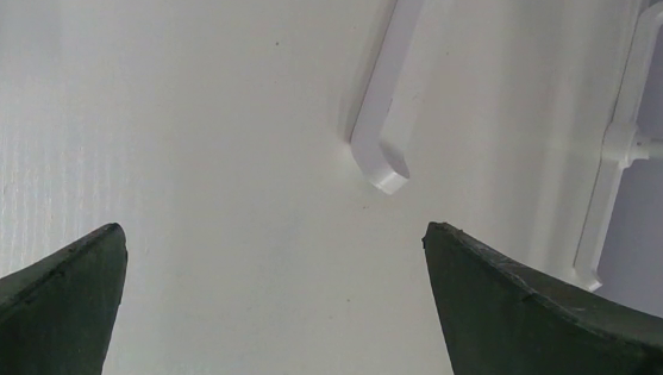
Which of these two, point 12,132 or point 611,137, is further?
point 611,137

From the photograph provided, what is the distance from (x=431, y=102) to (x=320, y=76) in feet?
0.370

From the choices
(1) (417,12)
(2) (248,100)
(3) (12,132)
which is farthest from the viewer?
(1) (417,12)

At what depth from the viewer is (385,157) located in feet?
0.918

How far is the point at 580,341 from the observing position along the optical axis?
7.8cm

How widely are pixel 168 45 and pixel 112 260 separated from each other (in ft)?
0.325

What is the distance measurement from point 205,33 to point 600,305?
0.173 meters

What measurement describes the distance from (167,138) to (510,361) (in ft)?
0.501

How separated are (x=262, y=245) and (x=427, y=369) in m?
0.234

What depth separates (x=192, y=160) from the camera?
21.4cm

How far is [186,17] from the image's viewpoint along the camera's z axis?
0.198 meters

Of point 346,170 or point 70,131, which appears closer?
point 70,131

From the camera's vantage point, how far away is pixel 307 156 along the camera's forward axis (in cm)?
26.9

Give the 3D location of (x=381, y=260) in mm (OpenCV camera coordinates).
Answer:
(32, 48, 343)

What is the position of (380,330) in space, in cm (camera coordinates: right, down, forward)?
(3.2, 9.8, 35.9)

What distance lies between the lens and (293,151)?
0.852 feet

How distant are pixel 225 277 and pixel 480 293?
154 millimetres

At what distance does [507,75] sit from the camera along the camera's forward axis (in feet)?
1.414

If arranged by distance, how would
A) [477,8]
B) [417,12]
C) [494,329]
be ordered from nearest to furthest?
1. [494,329]
2. [417,12]
3. [477,8]

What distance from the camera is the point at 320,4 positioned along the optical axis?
10.00 inches

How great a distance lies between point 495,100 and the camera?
0.425 m

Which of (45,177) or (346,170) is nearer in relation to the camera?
(45,177)

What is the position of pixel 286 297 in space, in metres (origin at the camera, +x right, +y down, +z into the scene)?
(-0.025, 0.059, 0.278)
